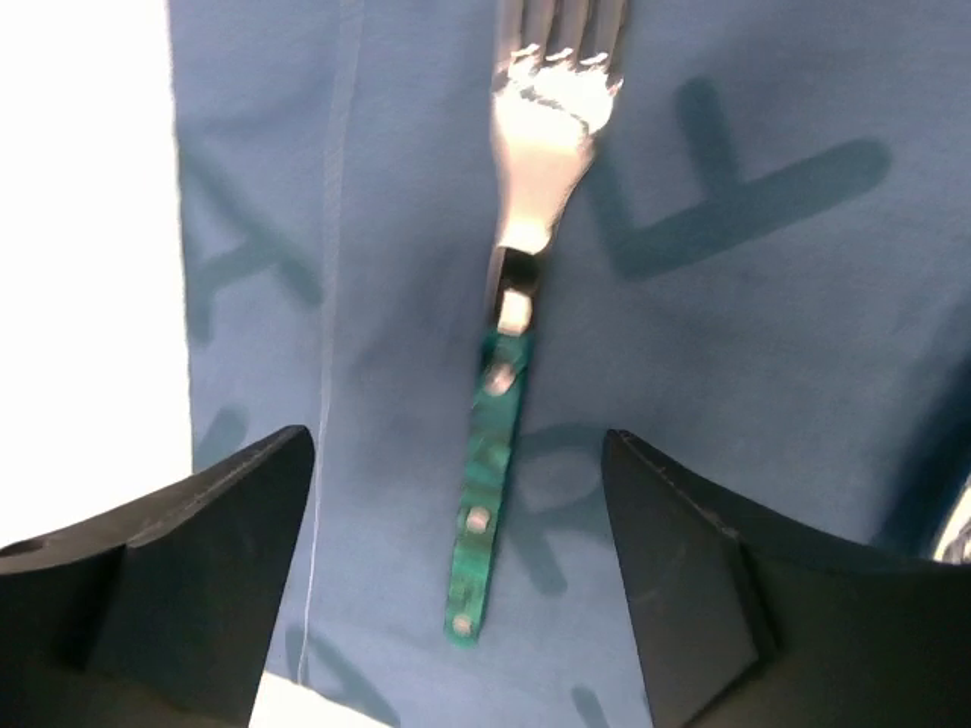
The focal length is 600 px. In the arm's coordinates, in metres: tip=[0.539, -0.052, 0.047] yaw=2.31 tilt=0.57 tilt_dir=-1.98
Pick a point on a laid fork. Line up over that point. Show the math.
Laid fork: pixel (525, 229)
Going straight down, the gripper lands at: (470, 421)
Error right in the picture ≈ 0.014 m
Error up in the picture ≈ 0.052 m
Picture right, in the arm's axes = (cos(yaw), sin(yaw)) = (cos(2.31), sin(2.31)) = (-0.674, 0.739)
Picture up, in the arm's axes = (-sin(yaw), cos(yaw)) = (-0.739, -0.674)
Move = error right × picture right + error up × picture up = 0.014 × (-0.674, 0.739) + 0.052 × (-0.739, -0.674) = (-0.048, -0.025) m
New position = tip + move = (0.539, -0.052) + (-0.048, -0.025) = (0.491, -0.077) m
Length of the move = √((-0.048)² + (-0.025)²) = 0.054 m
Lined up already (within 0.02 m)? 0.054 ≥ 0.02, so no
